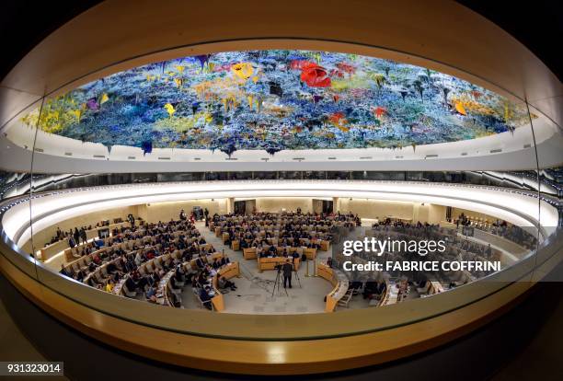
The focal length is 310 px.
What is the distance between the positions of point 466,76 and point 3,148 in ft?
35.4

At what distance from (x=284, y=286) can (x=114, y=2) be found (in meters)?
11.0

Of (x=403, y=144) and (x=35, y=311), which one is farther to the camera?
(x=403, y=144)

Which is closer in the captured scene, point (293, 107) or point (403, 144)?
point (293, 107)

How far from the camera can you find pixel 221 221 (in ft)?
70.6

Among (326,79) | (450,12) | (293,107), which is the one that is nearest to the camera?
(450,12)

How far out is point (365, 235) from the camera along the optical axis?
1847 centimetres

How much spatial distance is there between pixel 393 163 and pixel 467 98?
9714mm

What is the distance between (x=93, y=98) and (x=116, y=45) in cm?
1288

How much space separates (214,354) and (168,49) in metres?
2.13

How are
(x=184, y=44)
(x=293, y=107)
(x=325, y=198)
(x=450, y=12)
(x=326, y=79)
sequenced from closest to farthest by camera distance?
(x=450, y=12) < (x=184, y=44) < (x=326, y=79) < (x=293, y=107) < (x=325, y=198)

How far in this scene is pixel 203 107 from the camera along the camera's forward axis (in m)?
16.0

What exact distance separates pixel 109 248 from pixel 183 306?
6.51 meters

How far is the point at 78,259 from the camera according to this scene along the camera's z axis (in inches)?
486

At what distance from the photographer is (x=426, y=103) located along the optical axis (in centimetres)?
1461

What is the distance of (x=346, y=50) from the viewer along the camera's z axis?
8.22 ft

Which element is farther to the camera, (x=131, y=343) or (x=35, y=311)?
(x=35, y=311)

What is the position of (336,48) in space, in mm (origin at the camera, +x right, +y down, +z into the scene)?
(441, -1146, 2480)

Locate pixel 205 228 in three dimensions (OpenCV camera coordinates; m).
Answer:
(-5.70, 2.87, 23.11)

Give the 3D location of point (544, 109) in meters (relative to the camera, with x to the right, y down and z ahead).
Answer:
(2.32, -0.72, 2.72)

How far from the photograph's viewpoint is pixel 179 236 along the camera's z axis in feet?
51.1

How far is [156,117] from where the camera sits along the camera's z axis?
16531 millimetres

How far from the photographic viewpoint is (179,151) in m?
23.6
